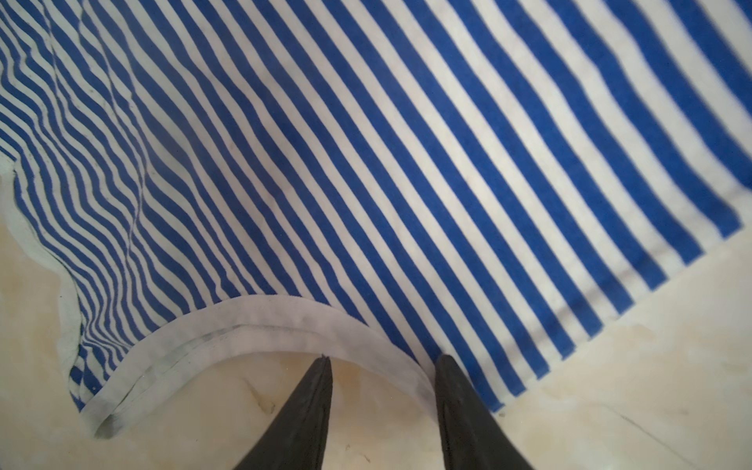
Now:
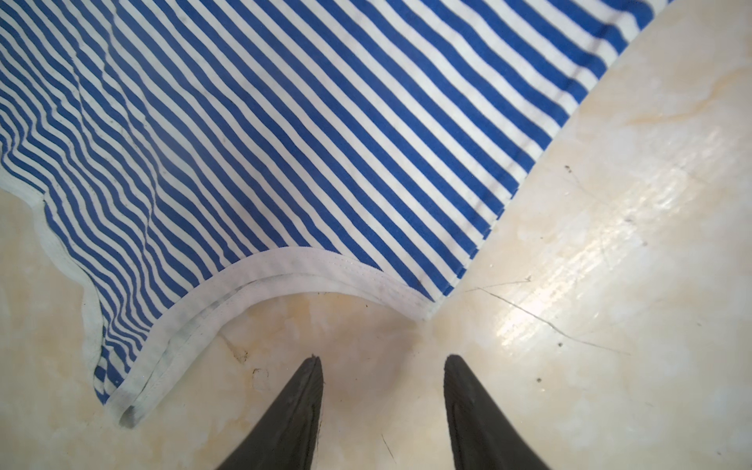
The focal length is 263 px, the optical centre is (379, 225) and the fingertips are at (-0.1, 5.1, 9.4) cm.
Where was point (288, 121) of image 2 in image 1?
[318, 138]
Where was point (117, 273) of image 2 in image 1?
[97, 271]
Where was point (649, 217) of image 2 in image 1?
out of view
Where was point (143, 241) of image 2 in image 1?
[127, 245]
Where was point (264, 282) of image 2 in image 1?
[267, 329]
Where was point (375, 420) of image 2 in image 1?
out of view
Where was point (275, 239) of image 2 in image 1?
[286, 284]
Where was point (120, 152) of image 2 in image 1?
[102, 132]
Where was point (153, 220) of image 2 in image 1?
[138, 225]
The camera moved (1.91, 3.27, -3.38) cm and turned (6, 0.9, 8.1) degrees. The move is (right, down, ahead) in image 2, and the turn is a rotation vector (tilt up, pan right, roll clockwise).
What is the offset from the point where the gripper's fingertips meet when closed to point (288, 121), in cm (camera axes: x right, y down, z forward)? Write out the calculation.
Match in image 1: (318, 138)
Lens distortion: small
With the camera's turn undone = (318, 138) rotated by (-6, -0.9, -8.1) degrees = (306, 177)
Disparity in y = 177 − 121 = 56 px
Pixels from centre = 177 − 225 = -48 px
Depth = (focal length × move down − pixels from centre × move ahead) / disparity = (263 × 3.27 − (-48) × (-3.38)) / 56 = (860.01 − 162.24) / 56 = 697.77 / 56 = 12.5 cm
Right of the camera ≈ -4.3 cm
Down from the camera ≈ -4.6 cm
Offset = (right, down, depth) − fingertips = (-4.3, -4.6, 12.5) − (-0.1, 5.1, 9.4) = (-4.2, -9.7, 3.1) cm
If I closed now, would that point be between the fingertips? no
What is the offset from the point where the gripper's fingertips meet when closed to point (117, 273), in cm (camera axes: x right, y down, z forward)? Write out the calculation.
Match in image 1: (97, 271)
Lens distortion: small
With the camera's turn undone = (97, 271) rotated by (-6, -0.9, -8.1) degrees = (90, 343)
Disparity in y = 343 − 273 = 70 px
Pixels from centre = 343 − 225 = 118 px
Depth = (focal length × move down − pixels from centre × move ahead) / disparity = (263 × 3.27 − 118 × (-3.38)) / 70 = (860.01 − (-398.84)) / 70 = 1258.85 / 70 = 18.0 cm
Right of the camera ≈ -18.1 cm
Down from the camera ≈ 3.1 cm
Offset = (right, down, depth) − fingertips = (-18.1, 3.1, 18.0) − (-0.1, 5.1, 9.4) = (-18.0, -2.0, 8.6) cm
If I closed now, would that point be between the fingertips? no
